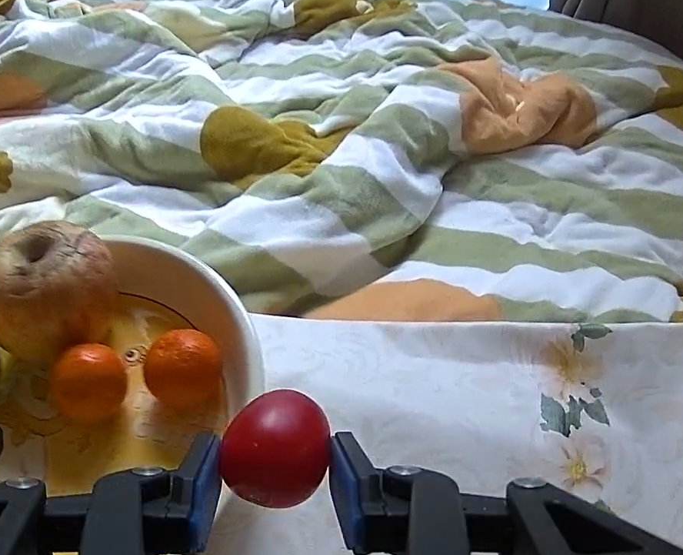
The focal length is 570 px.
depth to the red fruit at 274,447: 12.9 cm.
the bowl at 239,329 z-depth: 24.4 cm.
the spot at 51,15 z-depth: 82.8 cm.
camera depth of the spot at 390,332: 30.4 cm.
